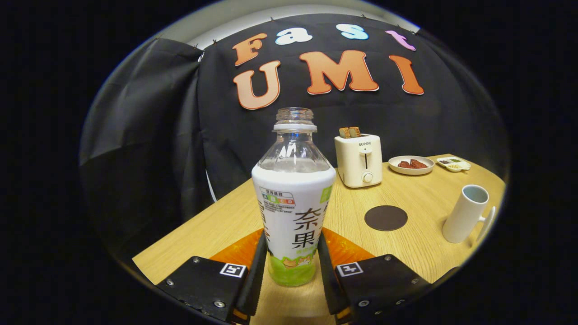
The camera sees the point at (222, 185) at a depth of 82.9 cm.
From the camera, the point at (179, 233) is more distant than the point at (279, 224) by 16.8 cm.
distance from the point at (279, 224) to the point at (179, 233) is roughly 36.9 cm
